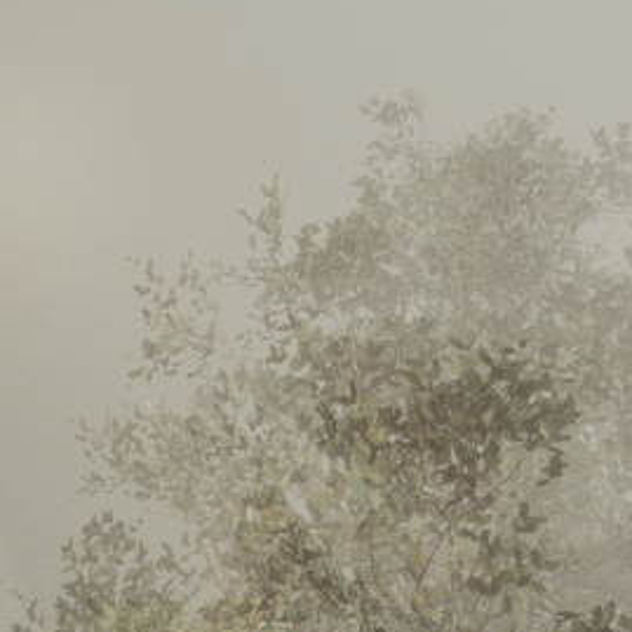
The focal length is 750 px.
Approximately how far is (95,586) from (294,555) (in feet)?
19.3

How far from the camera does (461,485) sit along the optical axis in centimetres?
650

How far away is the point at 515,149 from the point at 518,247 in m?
1.47

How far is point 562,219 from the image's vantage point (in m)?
12.2

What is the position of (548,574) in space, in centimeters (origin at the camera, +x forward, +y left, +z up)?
(1173, -306, -330)

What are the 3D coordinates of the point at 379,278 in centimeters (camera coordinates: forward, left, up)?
(1338, -103, 80)

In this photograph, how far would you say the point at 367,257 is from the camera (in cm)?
1074

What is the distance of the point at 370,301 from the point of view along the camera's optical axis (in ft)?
42.8

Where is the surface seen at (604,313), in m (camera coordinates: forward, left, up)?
(10.41, -3.65, 0.19)

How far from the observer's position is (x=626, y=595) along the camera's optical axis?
41.2ft

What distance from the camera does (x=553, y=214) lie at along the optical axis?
947 cm

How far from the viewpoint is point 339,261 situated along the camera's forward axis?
1072cm

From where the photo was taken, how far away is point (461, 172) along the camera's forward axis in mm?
11133

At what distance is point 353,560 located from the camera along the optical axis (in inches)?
246
